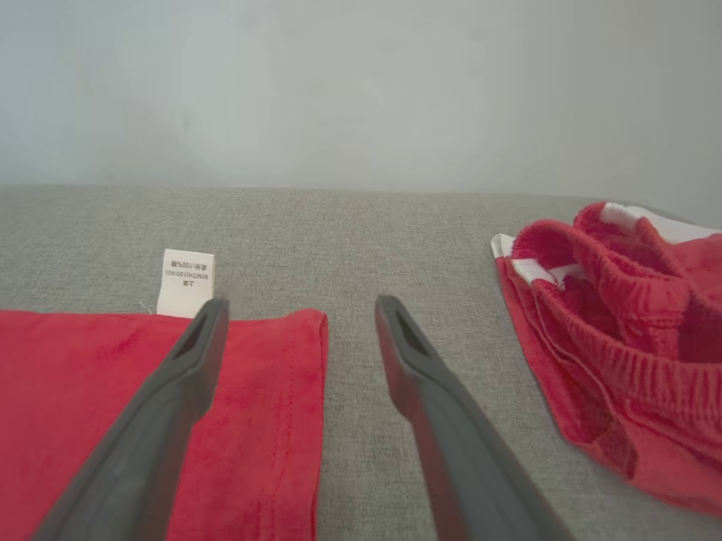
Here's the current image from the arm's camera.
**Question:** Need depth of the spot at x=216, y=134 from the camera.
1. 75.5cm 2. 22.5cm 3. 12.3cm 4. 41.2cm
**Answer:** 4. 41.2cm

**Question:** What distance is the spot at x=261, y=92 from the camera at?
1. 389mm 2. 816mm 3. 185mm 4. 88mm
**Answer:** 1. 389mm

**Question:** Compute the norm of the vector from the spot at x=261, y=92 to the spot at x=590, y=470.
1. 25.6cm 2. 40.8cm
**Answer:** 2. 40.8cm

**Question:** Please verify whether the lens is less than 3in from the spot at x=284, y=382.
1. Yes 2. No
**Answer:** 2. No

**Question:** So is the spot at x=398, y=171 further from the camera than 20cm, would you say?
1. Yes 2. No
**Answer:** 1. Yes

